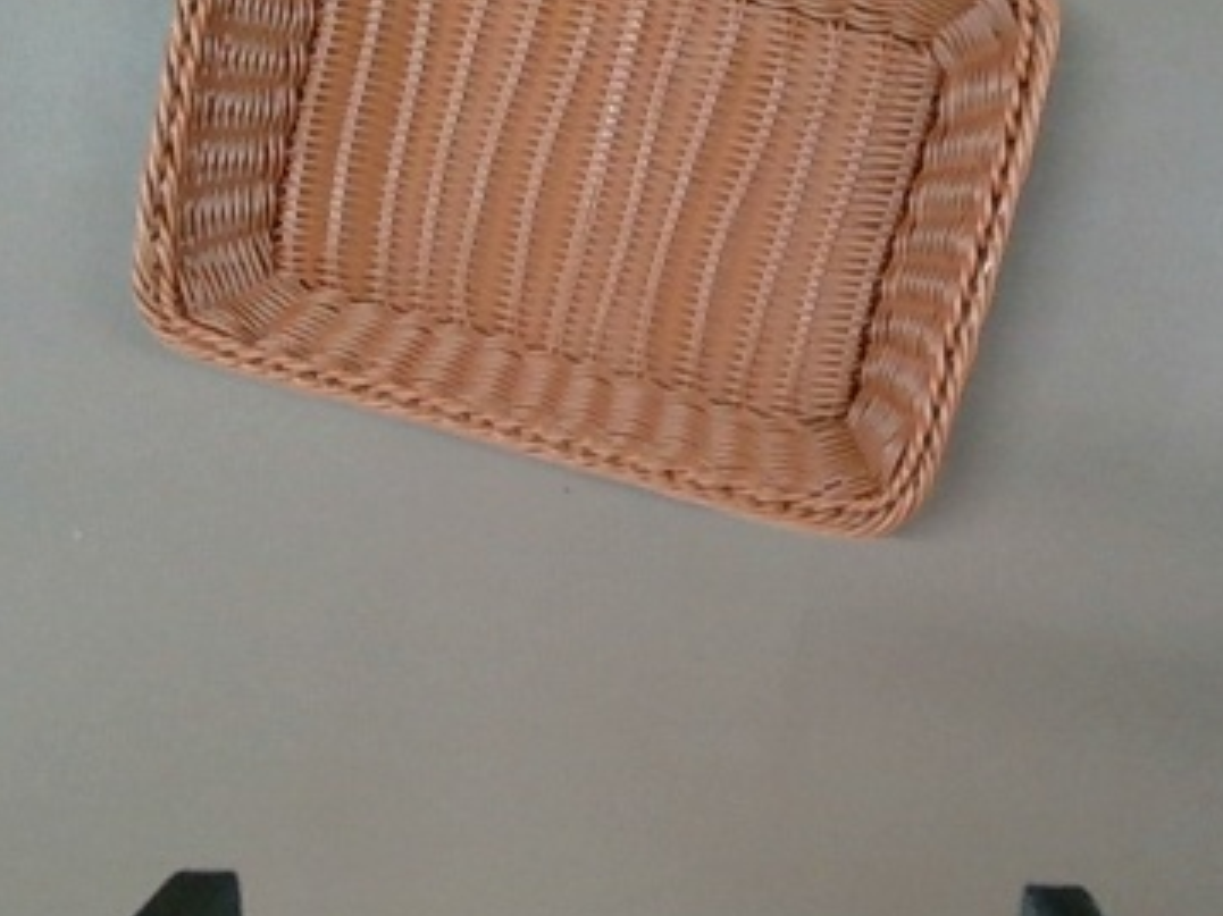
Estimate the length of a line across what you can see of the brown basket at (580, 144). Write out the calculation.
True span ≈ 34.4 cm
Edge pixels: (172, 32), (995, 261)
Span in the image = √((995 − 172)² + (261 − 32)²) = 854 px
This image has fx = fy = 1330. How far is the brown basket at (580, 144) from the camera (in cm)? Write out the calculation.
Distance from the camera = focal length × true span / span in the image = 1330 × 34.4 / 854 = 53.6 cm
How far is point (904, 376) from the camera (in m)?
0.562
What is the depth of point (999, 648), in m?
0.615
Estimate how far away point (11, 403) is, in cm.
61.7
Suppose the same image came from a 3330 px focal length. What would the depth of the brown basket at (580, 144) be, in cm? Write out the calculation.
Distance from the camera = focal length × true span / span in the image = 3330 × 34.4 / 854 = 134.1 cm
